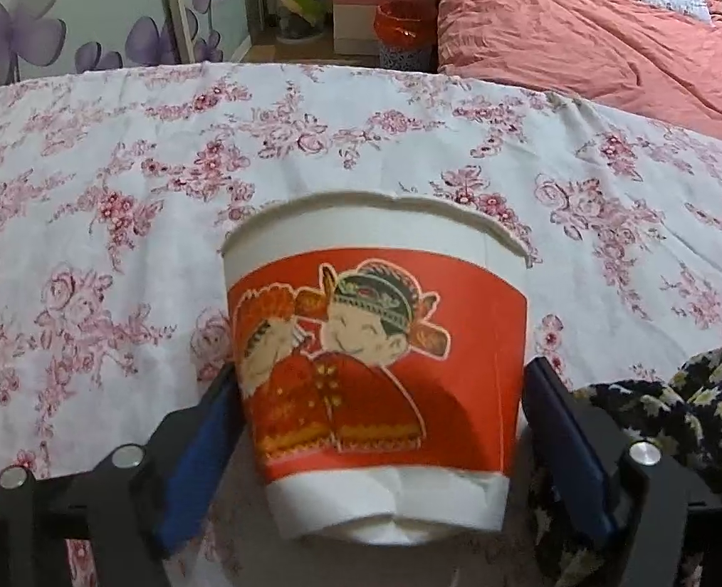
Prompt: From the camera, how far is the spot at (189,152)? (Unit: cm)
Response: I'd say 19.8 centimetres.

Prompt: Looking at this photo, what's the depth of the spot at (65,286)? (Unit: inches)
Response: Estimated at 6.0 inches.

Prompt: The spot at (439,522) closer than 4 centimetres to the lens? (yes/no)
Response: no

